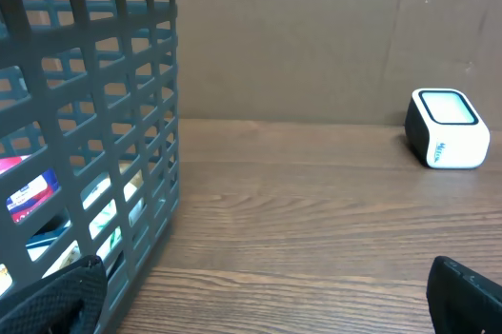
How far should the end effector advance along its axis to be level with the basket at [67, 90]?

Approx. 2.6 inches

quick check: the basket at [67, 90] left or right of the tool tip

Left

